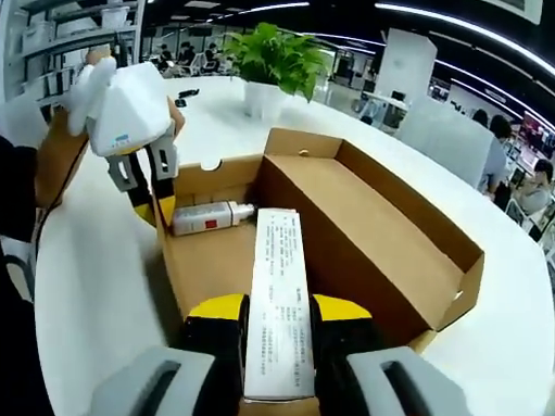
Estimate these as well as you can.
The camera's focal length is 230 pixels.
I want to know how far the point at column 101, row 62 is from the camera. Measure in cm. 9.9 cm, roughly.
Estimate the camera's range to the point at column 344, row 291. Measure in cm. About 22.0 cm from the camera.
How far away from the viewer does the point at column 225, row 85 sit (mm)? I'd estimate 1231 mm.
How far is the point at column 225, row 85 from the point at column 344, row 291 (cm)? Approximately 136.5 cm.
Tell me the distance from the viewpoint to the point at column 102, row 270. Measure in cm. Somewhere near 21.7 cm.
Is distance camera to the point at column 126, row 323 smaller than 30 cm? Yes
